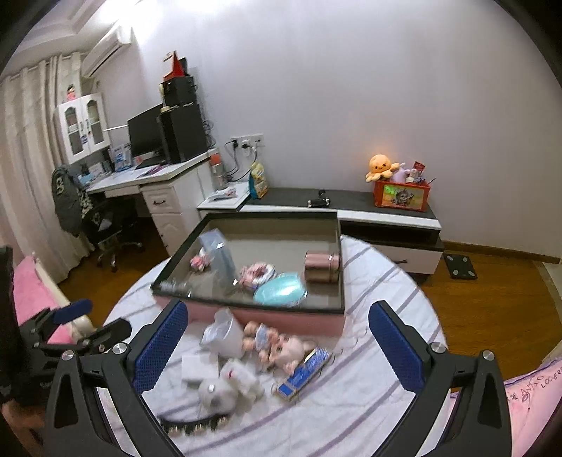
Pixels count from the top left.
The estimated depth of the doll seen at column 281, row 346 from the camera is 228 mm.
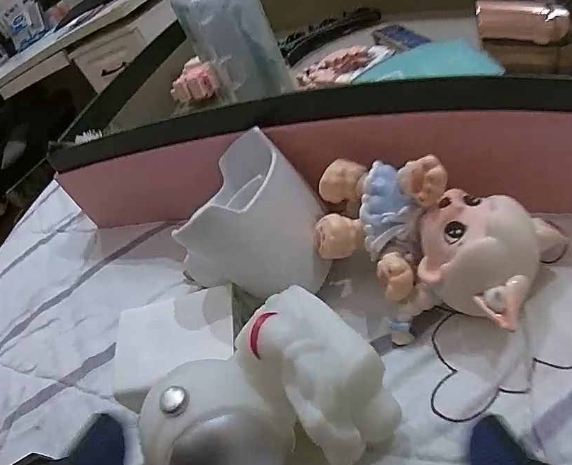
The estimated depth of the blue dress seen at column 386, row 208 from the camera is 137 mm.
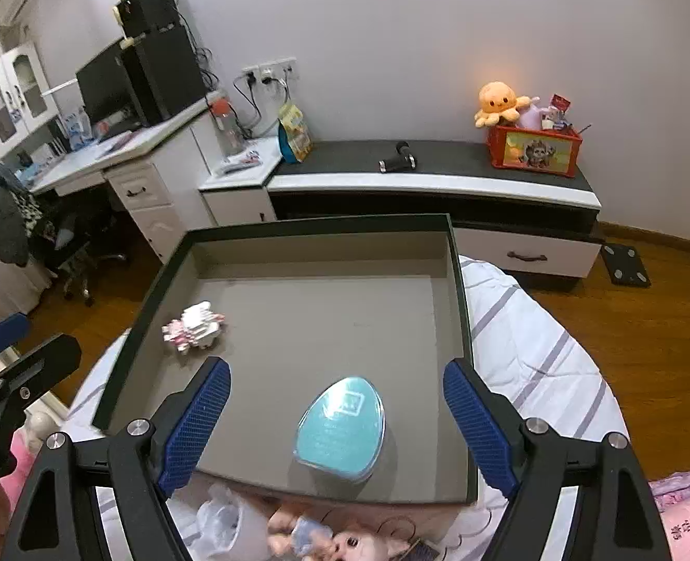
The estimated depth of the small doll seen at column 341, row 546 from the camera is 139 mm.
